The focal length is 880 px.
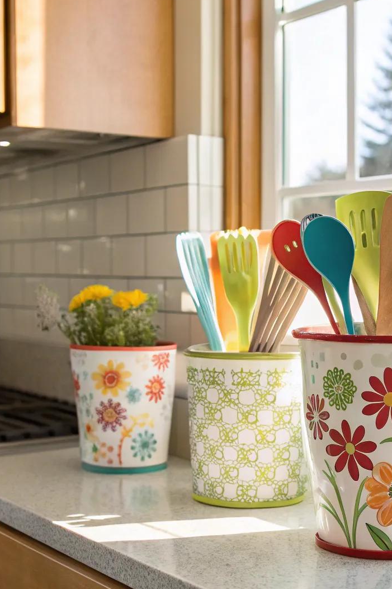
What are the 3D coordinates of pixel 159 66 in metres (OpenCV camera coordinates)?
(-0.08, -0.49, 1.92)

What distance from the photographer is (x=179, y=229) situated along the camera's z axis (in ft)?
6.16

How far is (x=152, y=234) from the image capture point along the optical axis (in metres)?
1.97

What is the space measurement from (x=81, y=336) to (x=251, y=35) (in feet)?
2.43

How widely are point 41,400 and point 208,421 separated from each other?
111 cm

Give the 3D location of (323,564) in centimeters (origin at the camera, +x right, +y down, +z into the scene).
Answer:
(15, 33, 106)

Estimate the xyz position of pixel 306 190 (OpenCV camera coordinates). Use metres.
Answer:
(0.22, -0.21, 1.77)

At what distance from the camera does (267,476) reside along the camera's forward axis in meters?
1.33

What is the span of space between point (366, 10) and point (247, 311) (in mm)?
644

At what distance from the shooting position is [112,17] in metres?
1.85

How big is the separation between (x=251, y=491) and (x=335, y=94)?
2.65 ft

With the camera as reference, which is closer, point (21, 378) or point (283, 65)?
point (283, 65)

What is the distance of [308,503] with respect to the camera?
1.38 meters

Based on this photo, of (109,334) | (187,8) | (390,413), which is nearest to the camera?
(390,413)

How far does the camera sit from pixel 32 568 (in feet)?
4.33

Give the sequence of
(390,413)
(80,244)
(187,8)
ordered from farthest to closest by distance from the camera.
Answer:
(80,244) → (187,8) → (390,413)

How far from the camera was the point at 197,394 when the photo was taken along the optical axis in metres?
1.36

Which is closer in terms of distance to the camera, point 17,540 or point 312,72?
point 17,540

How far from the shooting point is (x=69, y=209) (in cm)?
230

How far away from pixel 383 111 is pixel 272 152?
32 cm

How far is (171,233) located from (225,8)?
0.49 m

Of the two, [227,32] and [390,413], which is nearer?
[390,413]

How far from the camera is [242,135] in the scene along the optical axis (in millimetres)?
1870
